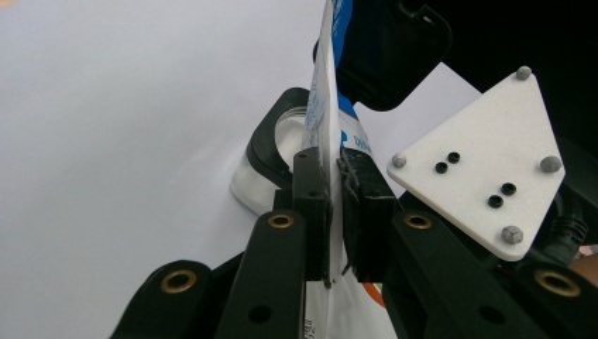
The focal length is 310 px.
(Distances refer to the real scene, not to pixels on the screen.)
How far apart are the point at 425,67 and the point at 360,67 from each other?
0.138ft

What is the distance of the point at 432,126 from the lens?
15.24 inches

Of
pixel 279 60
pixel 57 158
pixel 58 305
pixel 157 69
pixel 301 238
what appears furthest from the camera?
pixel 279 60

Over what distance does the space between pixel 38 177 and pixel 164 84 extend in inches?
4.76

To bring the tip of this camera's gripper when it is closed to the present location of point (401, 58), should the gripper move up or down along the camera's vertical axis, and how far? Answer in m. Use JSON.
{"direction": "up", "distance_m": 0.074}

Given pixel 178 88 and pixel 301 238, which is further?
pixel 178 88

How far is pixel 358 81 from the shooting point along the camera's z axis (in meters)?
0.22

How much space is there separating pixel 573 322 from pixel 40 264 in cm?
25.6

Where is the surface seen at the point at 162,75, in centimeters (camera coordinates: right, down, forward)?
(-12.5, -8.7, 28.0)

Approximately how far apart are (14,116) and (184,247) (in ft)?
0.51

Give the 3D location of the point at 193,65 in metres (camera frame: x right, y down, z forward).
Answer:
(-0.102, -0.101, 0.297)

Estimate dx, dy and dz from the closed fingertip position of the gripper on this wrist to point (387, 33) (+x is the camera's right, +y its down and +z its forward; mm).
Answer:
(46, -88, 82)

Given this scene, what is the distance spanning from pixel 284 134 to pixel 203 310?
0.16 m

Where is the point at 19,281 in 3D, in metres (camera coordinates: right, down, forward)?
(-0.171, 0.068, 0.186)

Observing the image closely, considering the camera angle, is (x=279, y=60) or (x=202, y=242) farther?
(x=279, y=60)

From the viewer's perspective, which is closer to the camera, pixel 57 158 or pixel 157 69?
pixel 57 158

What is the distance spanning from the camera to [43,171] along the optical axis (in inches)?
8.45

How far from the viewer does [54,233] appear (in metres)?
0.20

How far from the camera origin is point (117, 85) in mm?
260

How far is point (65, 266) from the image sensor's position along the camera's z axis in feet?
0.65

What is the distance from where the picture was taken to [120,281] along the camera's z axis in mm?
204

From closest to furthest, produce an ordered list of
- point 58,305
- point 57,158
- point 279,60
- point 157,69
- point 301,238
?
point 301,238, point 58,305, point 57,158, point 157,69, point 279,60

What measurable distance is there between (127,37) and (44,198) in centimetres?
16.2

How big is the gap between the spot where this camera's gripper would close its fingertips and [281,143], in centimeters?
9.8

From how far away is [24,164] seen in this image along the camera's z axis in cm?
21.2

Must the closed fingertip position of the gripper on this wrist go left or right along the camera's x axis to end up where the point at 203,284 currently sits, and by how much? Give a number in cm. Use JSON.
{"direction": "left", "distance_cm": 2.8}

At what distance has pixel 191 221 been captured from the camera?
0.778 feet
